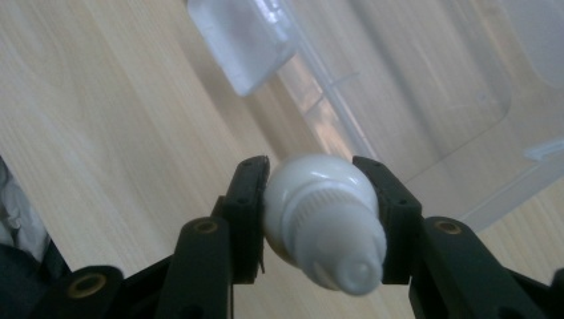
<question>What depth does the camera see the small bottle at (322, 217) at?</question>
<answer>The small bottle at (322, 217) sits about 6.4 centimetres away.</answer>
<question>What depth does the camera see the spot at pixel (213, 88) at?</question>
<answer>The spot at pixel (213, 88) sits about 23.4 centimetres away.</answer>
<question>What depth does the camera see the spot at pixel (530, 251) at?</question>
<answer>The spot at pixel (530, 251) sits about 26.2 centimetres away.</answer>
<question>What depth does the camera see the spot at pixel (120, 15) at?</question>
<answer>The spot at pixel (120, 15) sits about 22.8 centimetres away.</answer>
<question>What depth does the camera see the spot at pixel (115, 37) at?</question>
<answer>The spot at pixel (115, 37) sits about 22.7 centimetres away.</answer>
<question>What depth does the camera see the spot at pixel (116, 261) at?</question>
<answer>The spot at pixel (116, 261) sits about 22.5 centimetres away.</answer>
